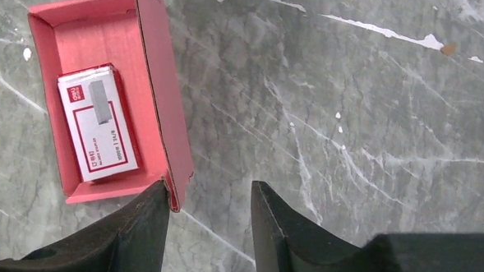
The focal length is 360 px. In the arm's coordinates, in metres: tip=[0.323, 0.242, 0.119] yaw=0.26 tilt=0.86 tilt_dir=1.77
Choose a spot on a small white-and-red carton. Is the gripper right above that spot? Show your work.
Small white-and-red carton: pixel (93, 102)
Where the gripper would land: (205, 169)
Error right in the image ≈ -0.075 m
Error up in the image ≈ 0.046 m
Image right, in the arm's axes = (cos(yaw), sin(yaw)) = (cos(0.26), sin(0.26)) = (0.966, 0.257)
Image up, in the arm's axes = (-sin(yaw), cos(yaw)) = (-0.257, 0.966)
Move = error right * image right + error up * image up = -0.075 * (0.966, 0.257) + 0.046 * (-0.257, 0.966) = (-0.084, 0.025) m
Goal = tip + move = (0.323, 0.242) + (-0.084, 0.025) = (0.239, 0.267) m
Length of the move = sqrt((-0.084)^2 + 0.025^2) = 0.088 m
Lined up (within 0.02 m)? 0.088 >= 0.02, so no
